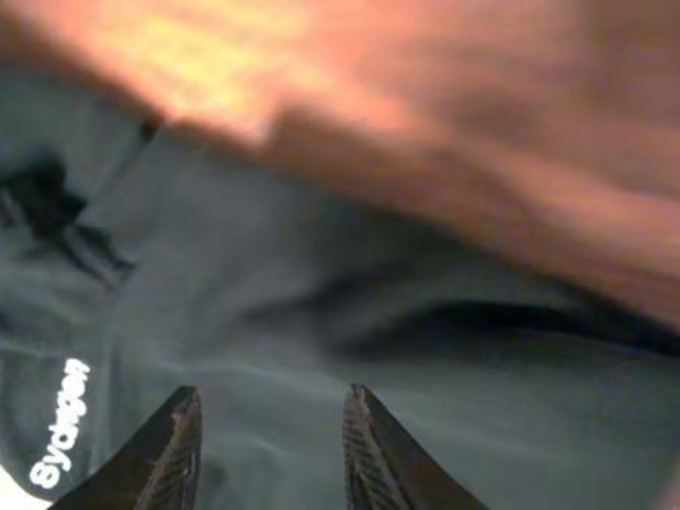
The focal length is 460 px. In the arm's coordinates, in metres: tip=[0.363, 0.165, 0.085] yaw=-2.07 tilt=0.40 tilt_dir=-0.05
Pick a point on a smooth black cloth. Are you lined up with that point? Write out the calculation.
Smooth black cloth: at (390, 312)
Where the gripper would land: (310, 333)
Error right in the picture ≈ 0.029 m
Error up in the picture ≈ 0.008 m
Picture right, in the arm's axes = (cos(yaw), sin(yaw)) = (cos(-2.07), sin(-2.07)) = (-0.479, -0.878)
Picture up, in the arm's axes = (-sin(yaw), cos(yaw)) = (0.878, -0.479)
Move = error right * picture right + error up * picture up = 0.029 * (-0.479, -0.878) + 0.008 * (0.878, -0.479) = (-0.007, -0.029) m
Target = tip + move = (0.363, 0.165) + (-0.007, -0.029) = (0.356, 0.136) m
Length of the move = sqrt((-0.007)^2 + (-0.029)^2) = 0.030 m
Lined up (within 0.02 m)? 0.030 >= 0.02, so no
